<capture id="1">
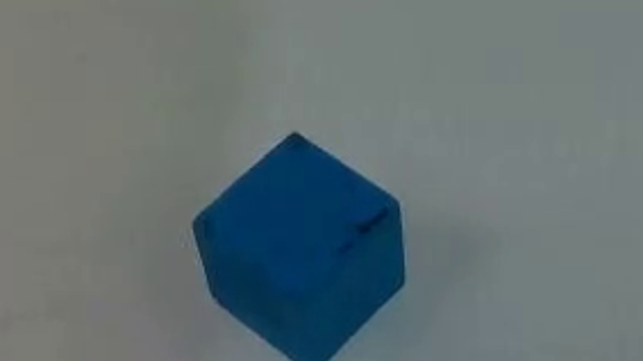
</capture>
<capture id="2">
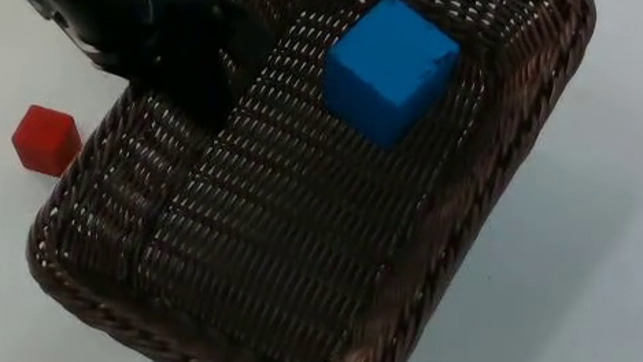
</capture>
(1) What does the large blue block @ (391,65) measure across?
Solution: About 7cm
